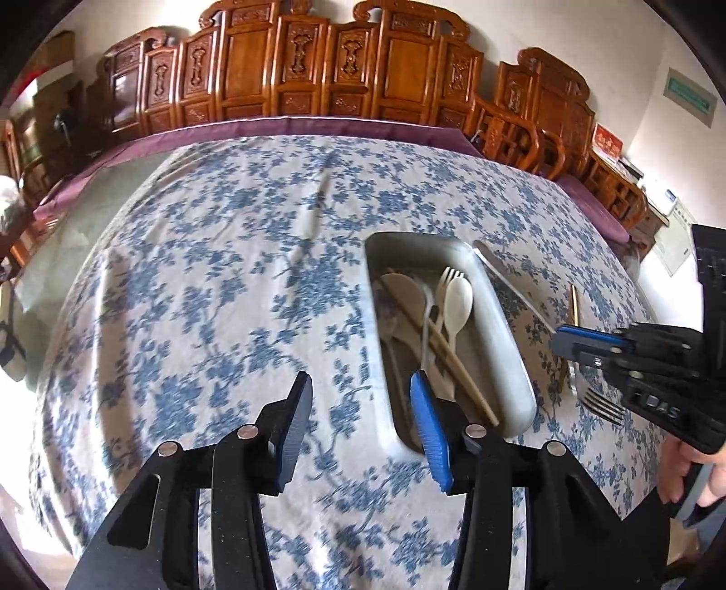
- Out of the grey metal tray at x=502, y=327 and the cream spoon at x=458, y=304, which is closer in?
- The grey metal tray is closer.
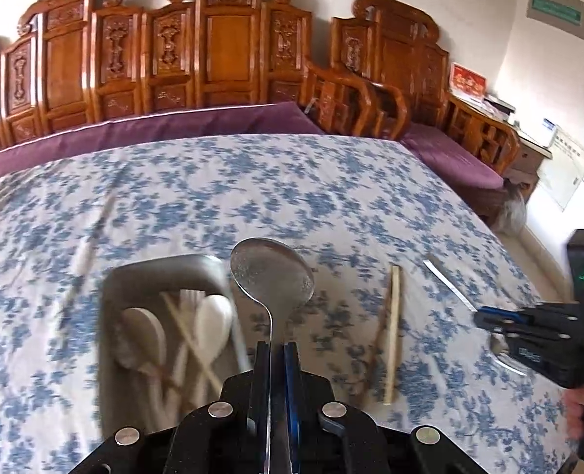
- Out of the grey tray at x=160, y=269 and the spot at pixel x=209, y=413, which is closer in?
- The spot at pixel x=209, y=413 is closer.
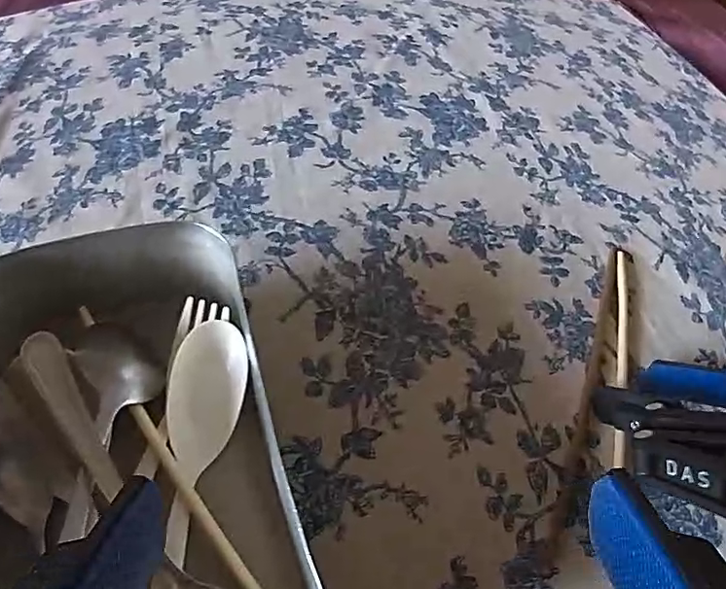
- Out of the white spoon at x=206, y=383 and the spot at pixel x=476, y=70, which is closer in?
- The white spoon at x=206, y=383 is closer.
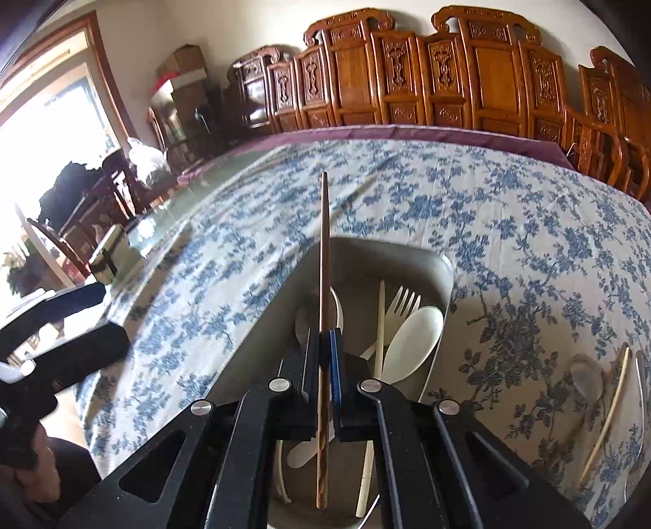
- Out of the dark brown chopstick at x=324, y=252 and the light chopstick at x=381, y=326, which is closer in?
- The dark brown chopstick is closer.
